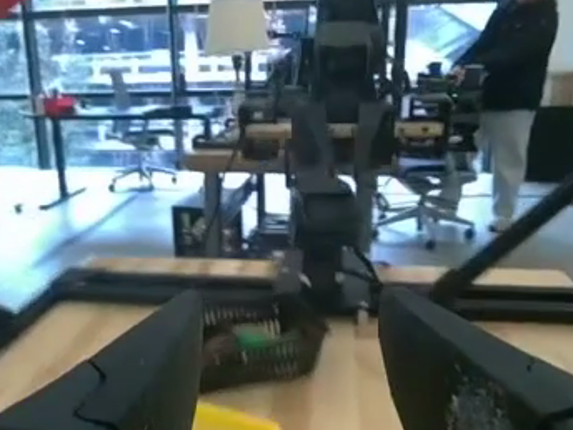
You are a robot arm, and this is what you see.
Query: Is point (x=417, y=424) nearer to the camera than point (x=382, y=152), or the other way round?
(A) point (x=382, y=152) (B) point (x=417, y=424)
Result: (B) point (x=417, y=424)
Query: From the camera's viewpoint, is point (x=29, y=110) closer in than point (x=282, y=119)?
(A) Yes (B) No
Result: (B) No
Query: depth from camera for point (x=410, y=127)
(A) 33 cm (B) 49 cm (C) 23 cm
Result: (B) 49 cm
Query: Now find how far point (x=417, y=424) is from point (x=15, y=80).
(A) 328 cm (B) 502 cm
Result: (B) 502 cm
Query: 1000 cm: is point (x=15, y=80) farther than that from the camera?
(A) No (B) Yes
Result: (A) No
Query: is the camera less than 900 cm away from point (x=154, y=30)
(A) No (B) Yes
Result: (B) Yes
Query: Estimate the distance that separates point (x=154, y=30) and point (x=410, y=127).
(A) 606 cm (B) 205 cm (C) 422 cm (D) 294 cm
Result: (C) 422 cm
